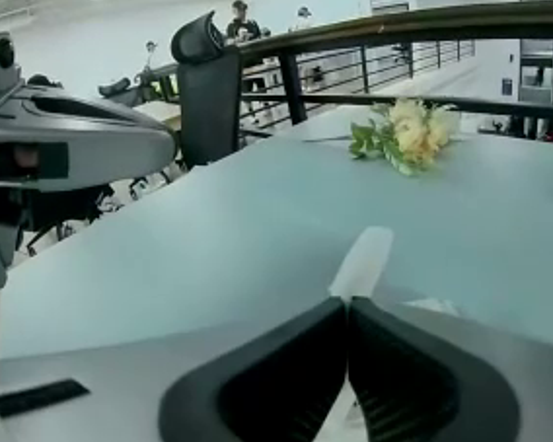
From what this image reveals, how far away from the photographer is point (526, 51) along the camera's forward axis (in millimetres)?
4010

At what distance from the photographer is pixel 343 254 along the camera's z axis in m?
0.313

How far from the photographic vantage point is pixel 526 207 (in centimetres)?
27.1

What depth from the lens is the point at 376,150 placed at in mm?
468

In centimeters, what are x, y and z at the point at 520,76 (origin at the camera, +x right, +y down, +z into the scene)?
(508.3, -292.5, 429.8)

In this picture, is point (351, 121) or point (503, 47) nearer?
point (351, 121)

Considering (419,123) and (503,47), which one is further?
(503,47)

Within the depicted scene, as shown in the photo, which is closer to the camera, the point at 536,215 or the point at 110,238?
the point at 536,215

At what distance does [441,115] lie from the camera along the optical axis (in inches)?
17.87

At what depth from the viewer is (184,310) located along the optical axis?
1.005ft

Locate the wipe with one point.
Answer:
(359, 261)

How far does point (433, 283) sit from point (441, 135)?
0.304m

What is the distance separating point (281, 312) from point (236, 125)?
0.884 metres

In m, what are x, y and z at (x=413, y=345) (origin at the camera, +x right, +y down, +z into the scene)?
(0.035, 0.035, 0.074)

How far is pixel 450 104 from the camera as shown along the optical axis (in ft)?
1.891

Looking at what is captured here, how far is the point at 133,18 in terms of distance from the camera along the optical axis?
4.592m

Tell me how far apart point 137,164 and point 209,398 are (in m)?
0.183

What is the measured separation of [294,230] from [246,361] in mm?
297
